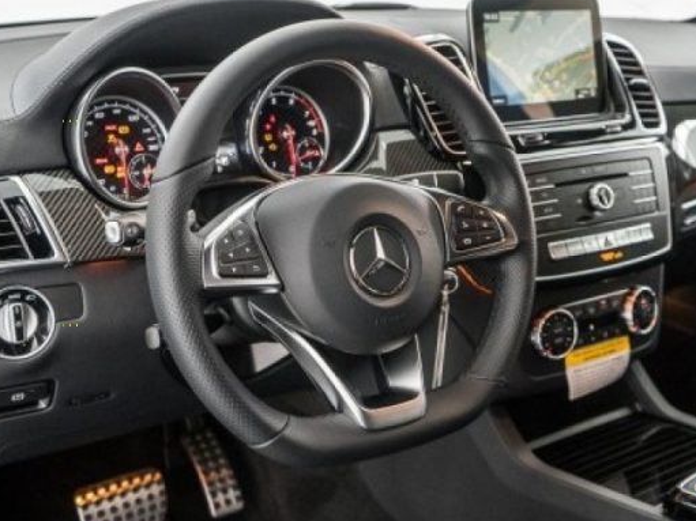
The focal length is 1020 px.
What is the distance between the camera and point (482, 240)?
1324 millimetres

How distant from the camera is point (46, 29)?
5.54 feet

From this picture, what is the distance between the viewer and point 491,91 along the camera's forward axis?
1821mm

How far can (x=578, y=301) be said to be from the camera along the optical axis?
6.24ft

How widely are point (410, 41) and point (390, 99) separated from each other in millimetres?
389

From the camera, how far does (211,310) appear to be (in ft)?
4.47

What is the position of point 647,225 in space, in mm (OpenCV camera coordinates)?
(581, -69, 1982)

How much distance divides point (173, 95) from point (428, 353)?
1.70 ft

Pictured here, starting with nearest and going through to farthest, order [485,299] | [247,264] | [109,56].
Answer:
[247,264], [109,56], [485,299]

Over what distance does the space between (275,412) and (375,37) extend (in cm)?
47

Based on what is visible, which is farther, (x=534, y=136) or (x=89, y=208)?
(x=534, y=136)

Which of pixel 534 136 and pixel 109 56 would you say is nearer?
pixel 109 56

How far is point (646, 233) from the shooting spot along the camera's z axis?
6.50ft

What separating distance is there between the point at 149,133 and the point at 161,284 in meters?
0.41

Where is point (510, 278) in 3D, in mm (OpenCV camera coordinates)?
(215, 23, 1356)

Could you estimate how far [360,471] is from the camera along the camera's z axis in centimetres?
206

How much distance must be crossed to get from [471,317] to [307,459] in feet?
2.02

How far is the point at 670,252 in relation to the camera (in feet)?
6.74

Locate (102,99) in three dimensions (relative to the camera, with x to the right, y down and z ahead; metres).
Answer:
(-0.35, -0.23, 1.43)

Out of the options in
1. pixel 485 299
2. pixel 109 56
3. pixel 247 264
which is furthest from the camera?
pixel 485 299

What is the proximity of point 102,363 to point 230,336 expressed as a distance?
214 mm

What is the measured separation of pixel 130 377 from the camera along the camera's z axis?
1.53 m

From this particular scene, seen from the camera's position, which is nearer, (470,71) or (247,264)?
(247,264)
